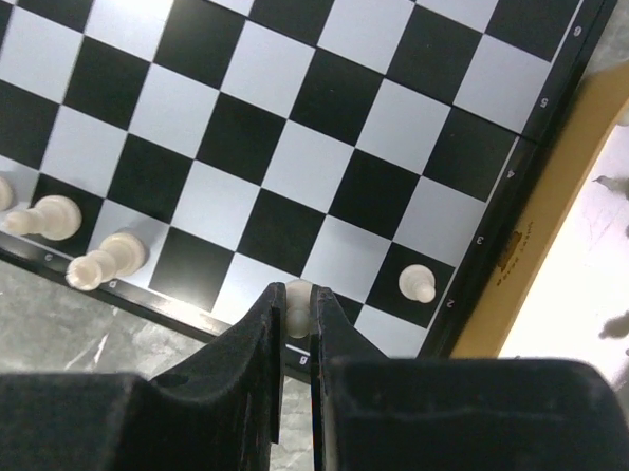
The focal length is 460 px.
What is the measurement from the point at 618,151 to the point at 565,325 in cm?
8.7

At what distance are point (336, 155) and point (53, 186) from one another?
0.421 ft

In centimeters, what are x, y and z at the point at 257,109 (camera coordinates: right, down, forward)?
(-2.5, -5.5, 20.0)

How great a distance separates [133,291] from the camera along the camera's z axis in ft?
0.70

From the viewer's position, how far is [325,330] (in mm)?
107

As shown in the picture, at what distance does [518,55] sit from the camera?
19.4cm

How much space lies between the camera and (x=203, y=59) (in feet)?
0.65

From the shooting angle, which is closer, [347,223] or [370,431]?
[370,431]

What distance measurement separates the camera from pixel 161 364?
23.5 centimetres

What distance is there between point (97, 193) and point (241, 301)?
3.18 inches

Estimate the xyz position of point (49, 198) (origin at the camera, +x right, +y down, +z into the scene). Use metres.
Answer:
(-0.117, -0.017, 0.202)

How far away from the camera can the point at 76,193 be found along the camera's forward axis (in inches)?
8.15

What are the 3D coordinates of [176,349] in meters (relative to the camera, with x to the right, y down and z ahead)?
(-0.070, 0.058, 0.233)

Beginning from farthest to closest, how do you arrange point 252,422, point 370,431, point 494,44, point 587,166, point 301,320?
point 494,44, point 587,166, point 301,320, point 252,422, point 370,431

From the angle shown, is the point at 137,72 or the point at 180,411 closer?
the point at 180,411

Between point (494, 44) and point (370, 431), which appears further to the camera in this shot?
point (494, 44)

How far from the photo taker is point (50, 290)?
9.11 inches

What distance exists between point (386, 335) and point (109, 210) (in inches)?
5.46

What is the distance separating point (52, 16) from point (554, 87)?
21.8 centimetres

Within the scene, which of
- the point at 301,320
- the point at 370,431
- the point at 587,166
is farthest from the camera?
the point at 587,166

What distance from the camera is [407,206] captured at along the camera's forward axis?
0.20 metres

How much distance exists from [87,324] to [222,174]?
0.11 meters

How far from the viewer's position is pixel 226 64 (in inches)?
7.78
